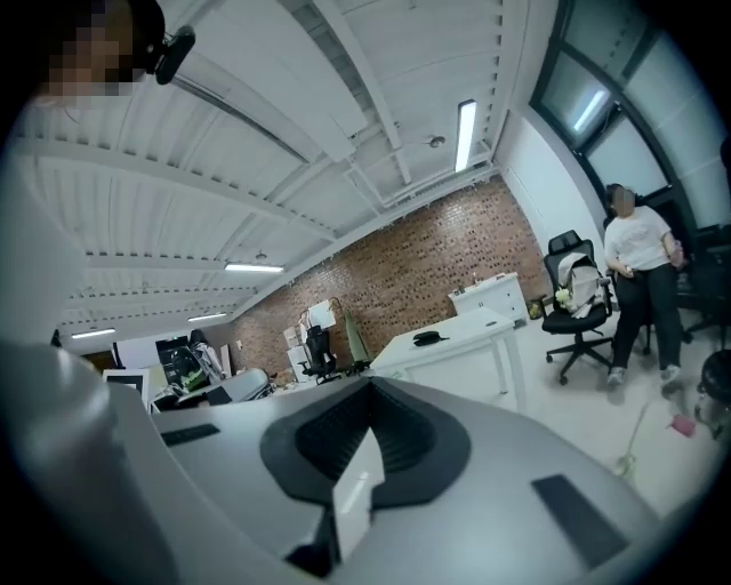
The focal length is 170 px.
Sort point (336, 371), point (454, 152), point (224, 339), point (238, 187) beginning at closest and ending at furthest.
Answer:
point (238, 187) → point (454, 152) → point (336, 371) → point (224, 339)

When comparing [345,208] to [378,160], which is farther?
[345,208]

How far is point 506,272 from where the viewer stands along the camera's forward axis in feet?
7.774

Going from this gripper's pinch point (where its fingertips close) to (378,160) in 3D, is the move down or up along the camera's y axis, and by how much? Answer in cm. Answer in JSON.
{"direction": "up", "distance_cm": 165.3}

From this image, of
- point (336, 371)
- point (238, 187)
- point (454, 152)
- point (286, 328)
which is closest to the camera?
point (238, 187)

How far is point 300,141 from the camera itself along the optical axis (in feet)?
3.829

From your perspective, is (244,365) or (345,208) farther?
(244,365)

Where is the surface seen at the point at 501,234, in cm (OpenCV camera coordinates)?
(219.3, -97.4, 236.1)

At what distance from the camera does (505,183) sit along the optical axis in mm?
2245

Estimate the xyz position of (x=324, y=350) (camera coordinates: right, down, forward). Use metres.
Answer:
(-0.743, 0.954, 2.796)

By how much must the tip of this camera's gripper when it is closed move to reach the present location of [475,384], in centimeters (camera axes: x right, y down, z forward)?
(104.1, 82.7, 130.2)

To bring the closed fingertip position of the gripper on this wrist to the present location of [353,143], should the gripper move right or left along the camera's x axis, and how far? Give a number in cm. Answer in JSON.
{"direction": "left", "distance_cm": 17.0}

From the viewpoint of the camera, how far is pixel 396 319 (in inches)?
121.88

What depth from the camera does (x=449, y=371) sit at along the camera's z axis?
1.878 meters

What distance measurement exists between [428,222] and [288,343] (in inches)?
155.09

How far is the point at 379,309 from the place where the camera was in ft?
10.533

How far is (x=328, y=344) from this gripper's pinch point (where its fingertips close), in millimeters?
3003

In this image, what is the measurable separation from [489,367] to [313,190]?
311.9 cm

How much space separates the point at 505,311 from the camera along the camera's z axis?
6.643ft

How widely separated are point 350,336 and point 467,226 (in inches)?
107.89

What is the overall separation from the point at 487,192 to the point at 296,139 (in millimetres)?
2978

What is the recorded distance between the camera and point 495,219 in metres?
2.386

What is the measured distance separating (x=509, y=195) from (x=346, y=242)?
3.154 meters

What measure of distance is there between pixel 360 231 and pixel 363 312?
1585 mm

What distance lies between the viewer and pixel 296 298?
13.027 feet

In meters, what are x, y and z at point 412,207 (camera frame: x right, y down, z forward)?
(0.777, -1.529, 2.824)
